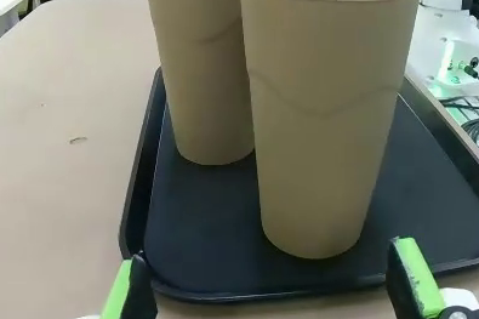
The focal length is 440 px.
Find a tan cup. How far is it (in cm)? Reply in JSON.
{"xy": [328, 23], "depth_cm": 16.6}
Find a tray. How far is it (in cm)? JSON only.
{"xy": [189, 217], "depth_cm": 29.0}
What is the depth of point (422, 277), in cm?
10.5
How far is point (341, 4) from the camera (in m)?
0.16
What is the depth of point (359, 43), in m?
0.17
